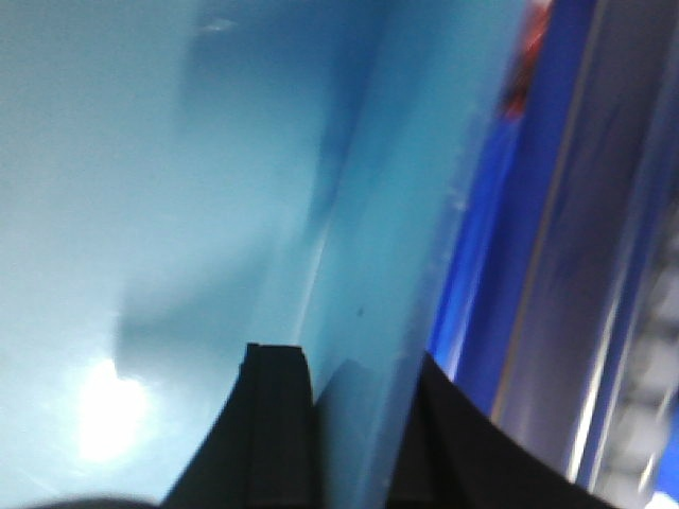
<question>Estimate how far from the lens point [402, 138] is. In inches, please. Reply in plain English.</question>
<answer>Along the camera's viewing axis, point [402, 138] is 4.0in out.</answer>
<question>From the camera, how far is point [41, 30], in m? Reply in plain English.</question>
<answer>The distance between the lens and point [41, 30] is 0.143m.</answer>
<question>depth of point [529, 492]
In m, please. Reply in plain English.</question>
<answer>Point [529, 492] appears at a camera distance of 0.066m.</answer>
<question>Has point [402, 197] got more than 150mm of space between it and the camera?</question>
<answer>no</answer>
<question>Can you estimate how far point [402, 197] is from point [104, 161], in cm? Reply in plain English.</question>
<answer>Point [402, 197] lies at a distance from point [104, 161] of about 11.2cm.</answer>
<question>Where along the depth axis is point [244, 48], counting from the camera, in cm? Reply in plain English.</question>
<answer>From the lens, point [244, 48] is about 16.1cm away.</answer>
